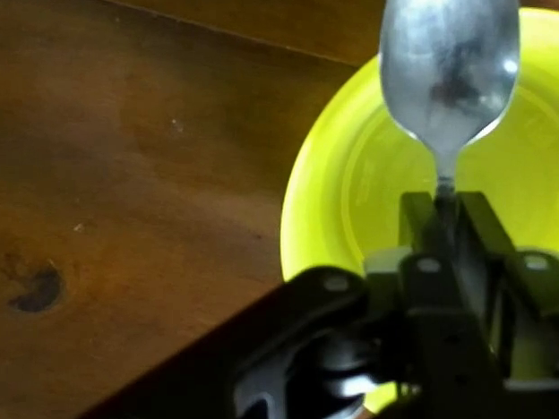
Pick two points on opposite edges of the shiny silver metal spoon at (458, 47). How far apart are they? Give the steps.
Actual size ≈ 3.3 cm
Opposite edges: (380, 40), (518, 54)
Size in pixels = sqrt((518 - 380)^2 + (54 - 40)^2) = 139 px
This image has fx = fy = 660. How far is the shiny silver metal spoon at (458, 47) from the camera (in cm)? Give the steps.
Depth = focal length * actual size / size in pixels = 660 * 3.3 / 139 = 15.7 cm
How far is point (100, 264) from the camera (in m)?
0.220
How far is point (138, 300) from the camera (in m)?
0.223
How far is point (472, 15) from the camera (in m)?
0.152
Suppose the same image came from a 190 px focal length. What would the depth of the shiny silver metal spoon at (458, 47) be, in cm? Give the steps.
Depth = focal length * actual size / size in pixels = 190 * 3.3 / 139 = 4.5 cm
